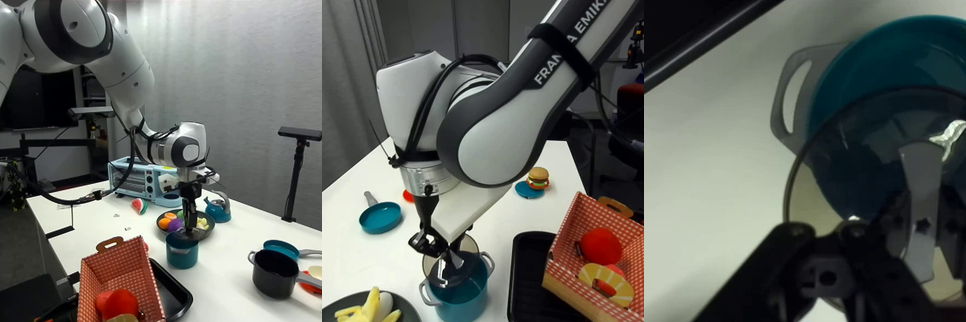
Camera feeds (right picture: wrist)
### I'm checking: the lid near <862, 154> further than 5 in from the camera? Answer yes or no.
Yes.

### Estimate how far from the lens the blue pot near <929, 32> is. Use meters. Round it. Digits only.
0.20

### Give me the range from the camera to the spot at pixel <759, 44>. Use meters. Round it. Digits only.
0.27

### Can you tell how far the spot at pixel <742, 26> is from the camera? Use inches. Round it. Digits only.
10

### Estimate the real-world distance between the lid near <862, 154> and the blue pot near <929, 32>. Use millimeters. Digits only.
75

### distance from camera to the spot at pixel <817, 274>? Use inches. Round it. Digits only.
4

